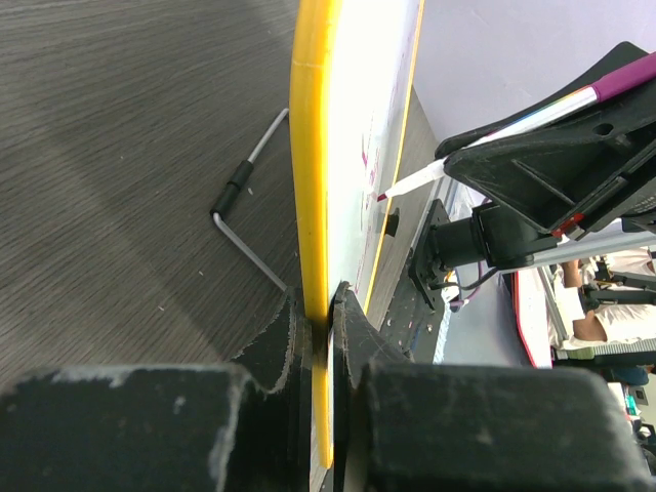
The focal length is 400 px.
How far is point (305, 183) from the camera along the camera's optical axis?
83 millimetres

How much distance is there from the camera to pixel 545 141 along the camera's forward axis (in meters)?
0.211

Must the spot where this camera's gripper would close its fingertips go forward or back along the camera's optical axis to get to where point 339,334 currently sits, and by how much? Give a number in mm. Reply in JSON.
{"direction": "back", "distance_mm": 53}

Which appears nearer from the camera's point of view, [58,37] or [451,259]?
[58,37]

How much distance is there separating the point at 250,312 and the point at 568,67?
0.656 metres

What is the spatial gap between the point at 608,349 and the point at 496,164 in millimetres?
1503

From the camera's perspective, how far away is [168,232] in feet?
0.763

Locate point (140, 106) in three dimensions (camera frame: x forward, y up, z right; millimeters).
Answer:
(237, 84, -112)

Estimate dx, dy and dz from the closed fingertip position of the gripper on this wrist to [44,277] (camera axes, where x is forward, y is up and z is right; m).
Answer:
(0.026, 0.005, -0.122)

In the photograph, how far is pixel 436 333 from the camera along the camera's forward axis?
508 millimetres

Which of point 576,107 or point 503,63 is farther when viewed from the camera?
point 503,63

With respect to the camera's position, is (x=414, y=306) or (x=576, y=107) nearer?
(x=576, y=107)

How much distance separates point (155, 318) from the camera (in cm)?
21.3

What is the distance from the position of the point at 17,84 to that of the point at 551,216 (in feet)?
0.948

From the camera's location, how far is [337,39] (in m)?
0.071

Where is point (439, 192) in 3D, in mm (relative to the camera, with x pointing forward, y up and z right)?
(665, 93, 182)

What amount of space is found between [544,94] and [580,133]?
551 millimetres

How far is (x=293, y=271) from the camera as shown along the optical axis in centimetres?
31.5

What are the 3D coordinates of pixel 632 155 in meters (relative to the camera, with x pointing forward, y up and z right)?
(0.209, 0.049, 0.160)

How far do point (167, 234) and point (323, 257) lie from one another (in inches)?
6.35

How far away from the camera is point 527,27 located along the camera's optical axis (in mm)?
622

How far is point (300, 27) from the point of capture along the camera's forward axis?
0.221ft

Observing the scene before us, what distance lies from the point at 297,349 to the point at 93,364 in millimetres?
142

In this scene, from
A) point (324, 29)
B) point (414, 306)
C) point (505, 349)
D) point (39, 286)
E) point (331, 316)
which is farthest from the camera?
point (505, 349)

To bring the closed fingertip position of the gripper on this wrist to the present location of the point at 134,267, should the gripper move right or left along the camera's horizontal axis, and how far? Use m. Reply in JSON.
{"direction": "left", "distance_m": 0.099}

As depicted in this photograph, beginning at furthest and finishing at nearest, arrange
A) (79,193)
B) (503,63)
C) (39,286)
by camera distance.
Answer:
(503,63) > (79,193) > (39,286)

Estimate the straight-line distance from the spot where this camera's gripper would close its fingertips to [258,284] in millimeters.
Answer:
139
